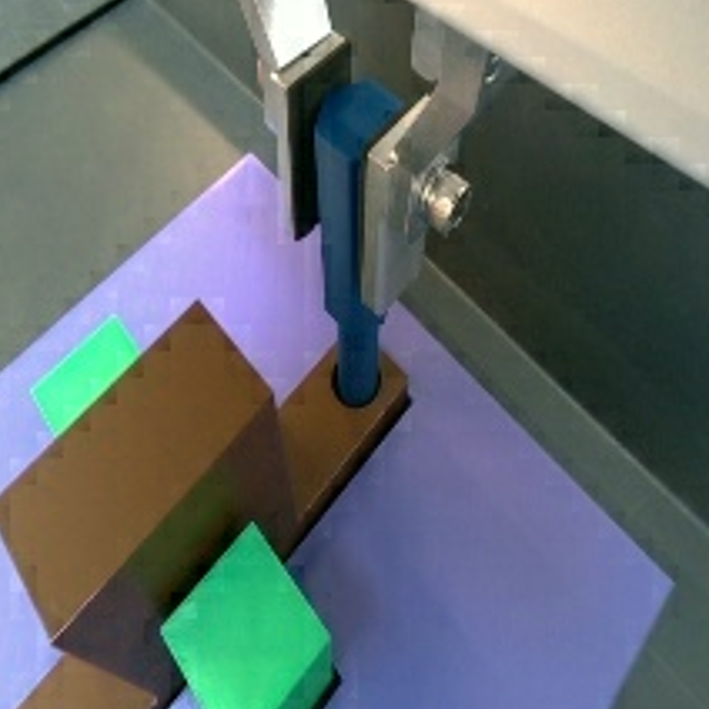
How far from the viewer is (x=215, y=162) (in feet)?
1.11

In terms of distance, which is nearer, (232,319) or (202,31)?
(232,319)

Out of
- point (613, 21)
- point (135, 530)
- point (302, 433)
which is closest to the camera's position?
point (613, 21)

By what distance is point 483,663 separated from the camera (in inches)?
6.82

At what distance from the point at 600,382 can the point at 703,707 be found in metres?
0.11

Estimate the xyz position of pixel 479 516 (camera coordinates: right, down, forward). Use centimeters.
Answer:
(4.5, 4.4, 19.3)

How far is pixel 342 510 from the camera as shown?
0.633 feet

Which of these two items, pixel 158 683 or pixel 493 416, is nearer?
pixel 158 683

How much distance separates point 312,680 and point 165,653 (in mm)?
44

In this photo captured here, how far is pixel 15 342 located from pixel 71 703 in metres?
0.18

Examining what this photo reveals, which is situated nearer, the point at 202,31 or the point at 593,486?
the point at 593,486

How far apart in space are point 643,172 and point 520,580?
13.2cm

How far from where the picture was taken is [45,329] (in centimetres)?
28.6

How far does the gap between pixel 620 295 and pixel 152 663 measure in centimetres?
21.7

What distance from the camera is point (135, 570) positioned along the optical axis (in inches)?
4.39

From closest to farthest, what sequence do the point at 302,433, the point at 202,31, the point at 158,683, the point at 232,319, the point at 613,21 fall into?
the point at 613,21, the point at 158,683, the point at 302,433, the point at 232,319, the point at 202,31

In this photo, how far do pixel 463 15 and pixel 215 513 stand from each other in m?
0.10

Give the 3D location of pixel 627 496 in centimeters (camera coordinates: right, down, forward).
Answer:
(12.9, 5.1, 25.5)

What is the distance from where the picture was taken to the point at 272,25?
0.12 metres

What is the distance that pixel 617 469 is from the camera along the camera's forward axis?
26.0 centimetres

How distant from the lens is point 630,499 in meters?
0.25

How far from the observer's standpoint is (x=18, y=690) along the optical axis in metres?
0.17

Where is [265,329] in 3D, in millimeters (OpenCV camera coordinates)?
(-39, -8, 224)
